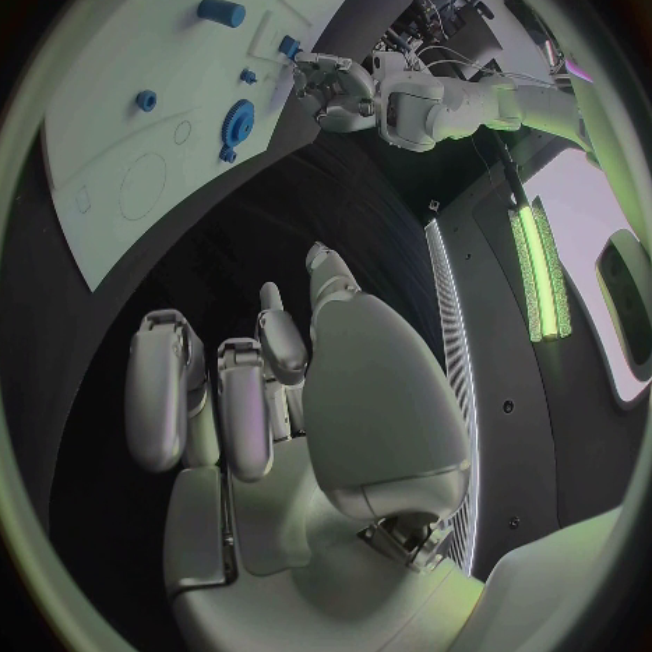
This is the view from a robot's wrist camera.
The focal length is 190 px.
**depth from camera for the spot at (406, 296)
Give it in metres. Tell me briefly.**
The spot at (406, 296) lies at roughly 1.282 metres from the camera.

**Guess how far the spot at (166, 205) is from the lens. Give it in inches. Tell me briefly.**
The distance from the camera to the spot at (166, 205) is 7.0 inches.

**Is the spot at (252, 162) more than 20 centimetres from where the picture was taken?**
Yes.

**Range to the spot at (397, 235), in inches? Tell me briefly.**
The spot at (397, 235) lies at roughly 63.6 inches from the camera.

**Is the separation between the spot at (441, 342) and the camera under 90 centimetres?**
No.

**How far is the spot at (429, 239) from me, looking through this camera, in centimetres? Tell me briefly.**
The camera sees the spot at (429, 239) at a depth of 228.6 centimetres.

